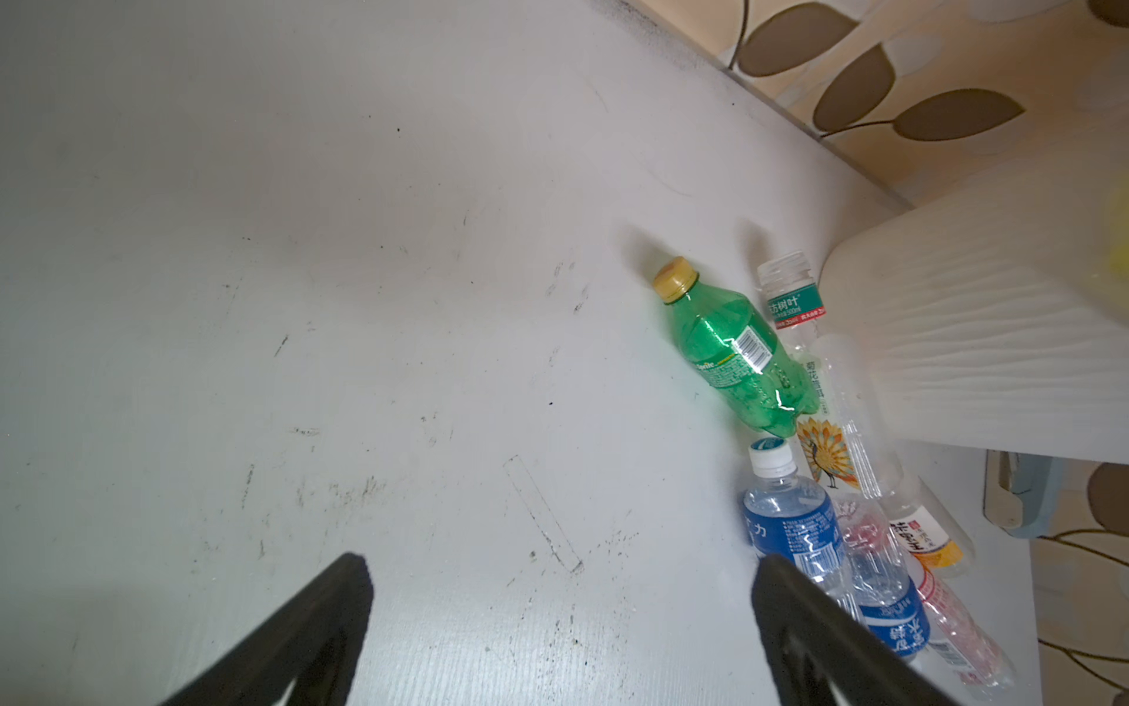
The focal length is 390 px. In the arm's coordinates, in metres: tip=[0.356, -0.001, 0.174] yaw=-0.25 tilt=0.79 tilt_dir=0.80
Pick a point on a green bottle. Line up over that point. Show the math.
Green bottle: pixel (727, 342)
Going straight down, the gripper lands at: (439, 496)
Gap right in the picture ≈ 0.184 m
Gap up in the picture ≈ 0.092 m
Picture right, in the arm's axes = (cos(yaw), sin(yaw)) = (cos(-0.25), sin(-0.25)) = (0.969, -0.247)
Picture up, in the arm's axes = (-sin(yaw), cos(yaw)) = (0.247, 0.969)
Move = gap right · picture right + gap up · picture up = 0.184 · (0.969, -0.247) + 0.092 · (0.247, 0.969) = (0.201, 0.044) m
Target = tip + move = (0.356, -0.001) + (0.201, 0.044) = (0.557, 0.043) m
Length of the move = √(0.201² + 0.044²) = 0.206 m
Lined up before moving (within 0.02 m)? 0.206 ≥ 0.02, so no
